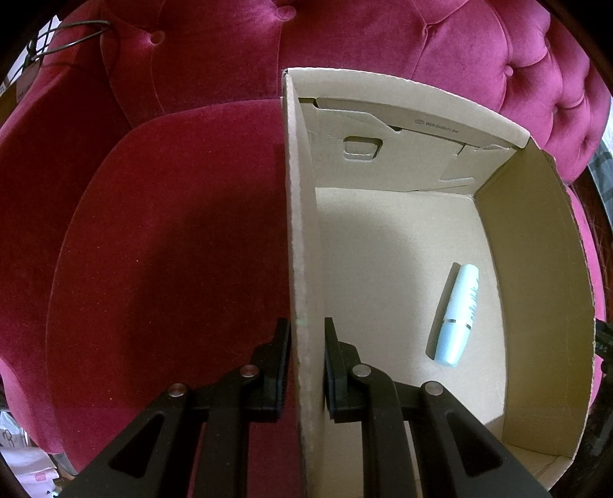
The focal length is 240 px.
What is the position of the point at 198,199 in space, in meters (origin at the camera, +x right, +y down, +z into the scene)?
(-0.099, -0.063, 0.206)

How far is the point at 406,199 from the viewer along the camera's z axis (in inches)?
8.21

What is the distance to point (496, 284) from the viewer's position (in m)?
0.18

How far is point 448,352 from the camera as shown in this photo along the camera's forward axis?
0.15 metres

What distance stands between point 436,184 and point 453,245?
0.06m

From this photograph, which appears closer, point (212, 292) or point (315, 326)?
point (315, 326)

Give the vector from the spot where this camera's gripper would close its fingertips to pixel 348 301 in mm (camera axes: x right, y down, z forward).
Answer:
(35, -7, 46)

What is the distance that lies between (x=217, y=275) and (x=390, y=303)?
13.9 cm

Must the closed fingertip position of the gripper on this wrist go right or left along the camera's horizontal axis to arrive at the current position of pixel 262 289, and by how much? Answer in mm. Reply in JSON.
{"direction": "left", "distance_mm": 29}

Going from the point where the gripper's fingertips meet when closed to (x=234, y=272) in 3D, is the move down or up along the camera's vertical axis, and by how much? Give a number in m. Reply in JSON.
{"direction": "up", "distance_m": 0.029}

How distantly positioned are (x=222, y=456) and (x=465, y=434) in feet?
0.23

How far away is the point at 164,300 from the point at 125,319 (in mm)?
47

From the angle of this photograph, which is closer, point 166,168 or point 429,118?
point 429,118

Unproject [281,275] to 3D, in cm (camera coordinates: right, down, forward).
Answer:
(-1.5, 0.8, 18.1)

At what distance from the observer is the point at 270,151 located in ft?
0.76

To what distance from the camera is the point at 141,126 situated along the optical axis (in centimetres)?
26.6

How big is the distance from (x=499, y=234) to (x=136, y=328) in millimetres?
356

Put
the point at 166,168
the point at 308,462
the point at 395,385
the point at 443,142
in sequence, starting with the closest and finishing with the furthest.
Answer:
the point at 308,462, the point at 395,385, the point at 443,142, the point at 166,168

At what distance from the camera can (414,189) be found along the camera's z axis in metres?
0.21

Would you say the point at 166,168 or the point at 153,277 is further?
the point at 166,168

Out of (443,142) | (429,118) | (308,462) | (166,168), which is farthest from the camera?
(166,168)

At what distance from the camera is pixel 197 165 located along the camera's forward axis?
0.22 m

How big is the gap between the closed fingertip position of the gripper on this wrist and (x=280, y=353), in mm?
45

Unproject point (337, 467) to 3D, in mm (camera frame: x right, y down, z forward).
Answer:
(28, 161, 136)

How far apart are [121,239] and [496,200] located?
1.275 feet

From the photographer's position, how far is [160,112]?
270mm

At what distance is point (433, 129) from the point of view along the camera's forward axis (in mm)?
135
